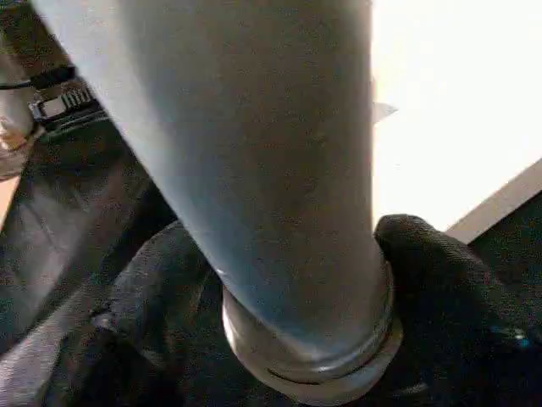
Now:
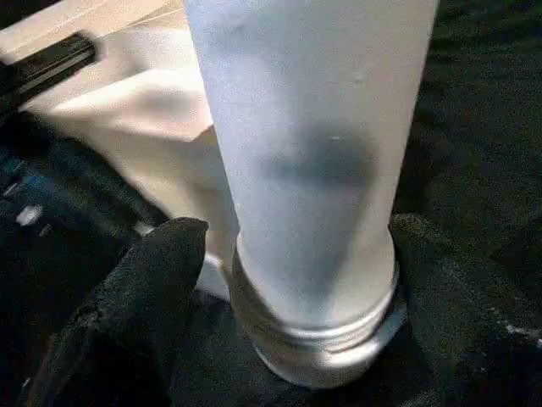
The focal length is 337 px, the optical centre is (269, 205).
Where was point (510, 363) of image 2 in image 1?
on the gripper
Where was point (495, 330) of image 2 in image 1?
on the gripper
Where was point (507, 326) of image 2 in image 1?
on the gripper
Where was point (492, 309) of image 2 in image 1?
on the gripper
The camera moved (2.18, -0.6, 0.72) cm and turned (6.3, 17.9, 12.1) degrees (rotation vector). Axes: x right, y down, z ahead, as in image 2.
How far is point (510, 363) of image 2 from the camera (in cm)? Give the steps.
In image 1: it moves with the camera, so can't triangulate
Estimated depth ≈ 5.5 cm
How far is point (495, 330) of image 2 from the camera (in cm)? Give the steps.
In image 1: it moves with the camera, so can't triangulate
Estimated depth ≈ 5.7 cm
